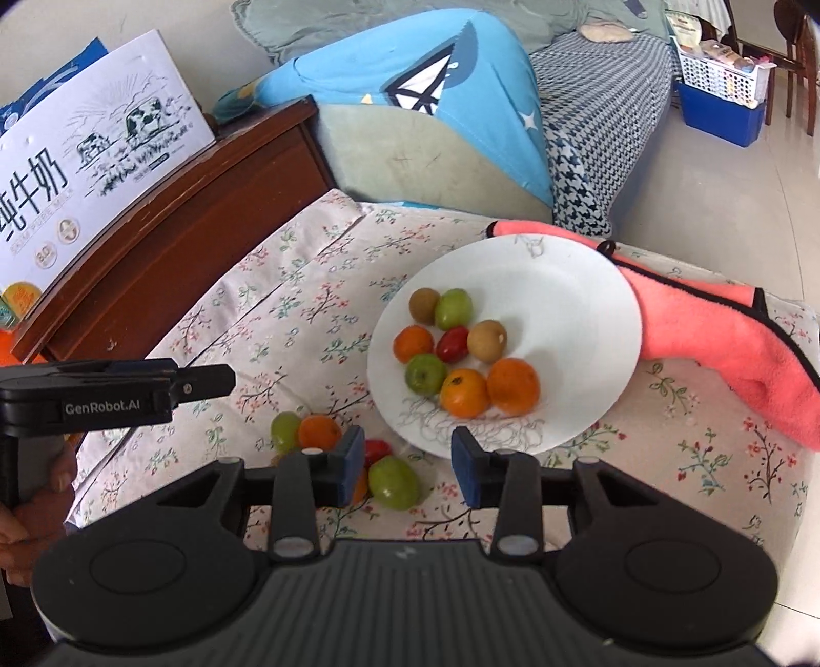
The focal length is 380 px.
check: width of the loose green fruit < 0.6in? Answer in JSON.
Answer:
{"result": false}
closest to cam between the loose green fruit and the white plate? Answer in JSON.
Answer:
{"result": "loose green fruit"}
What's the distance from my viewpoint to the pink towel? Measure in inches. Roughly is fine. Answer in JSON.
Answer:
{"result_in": 7}
